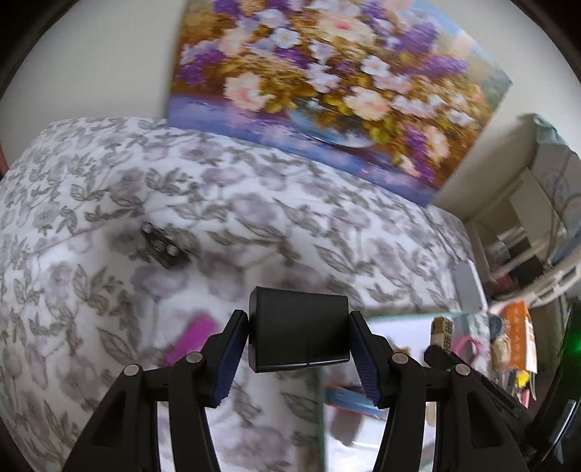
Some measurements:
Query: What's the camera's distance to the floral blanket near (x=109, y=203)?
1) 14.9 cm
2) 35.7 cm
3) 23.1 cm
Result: 3) 23.1 cm
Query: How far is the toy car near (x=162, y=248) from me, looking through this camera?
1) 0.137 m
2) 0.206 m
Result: 2) 0.206 m
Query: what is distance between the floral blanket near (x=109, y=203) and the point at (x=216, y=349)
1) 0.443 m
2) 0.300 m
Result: 2) 0.300 m
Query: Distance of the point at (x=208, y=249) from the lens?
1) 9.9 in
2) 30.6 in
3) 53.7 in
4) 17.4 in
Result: 1) 9.9 in
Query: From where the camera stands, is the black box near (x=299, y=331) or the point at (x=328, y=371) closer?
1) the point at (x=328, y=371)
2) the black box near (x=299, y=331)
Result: 2) the black box near (x=299, y=331)
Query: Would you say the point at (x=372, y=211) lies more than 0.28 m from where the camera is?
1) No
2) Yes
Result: 2) Yes
